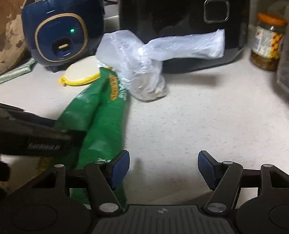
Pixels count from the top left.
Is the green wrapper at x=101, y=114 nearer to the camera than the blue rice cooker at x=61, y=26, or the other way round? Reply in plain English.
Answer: the green wrapper
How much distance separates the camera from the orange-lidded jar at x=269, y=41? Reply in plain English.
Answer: 0.28 metres or so.
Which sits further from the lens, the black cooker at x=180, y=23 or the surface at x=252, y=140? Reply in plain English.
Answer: Farther: the black cooker at x=180, y=23
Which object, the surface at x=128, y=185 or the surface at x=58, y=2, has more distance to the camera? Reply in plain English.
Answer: Farther: the surface at x=58, y=2
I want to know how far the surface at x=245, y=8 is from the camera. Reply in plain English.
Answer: 0.26 metres from the camera.
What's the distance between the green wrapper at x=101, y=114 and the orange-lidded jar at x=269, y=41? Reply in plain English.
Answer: Roughly 0.33 metres in a straight line.
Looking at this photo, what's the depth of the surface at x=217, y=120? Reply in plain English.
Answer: The depth is 0.24 metres.
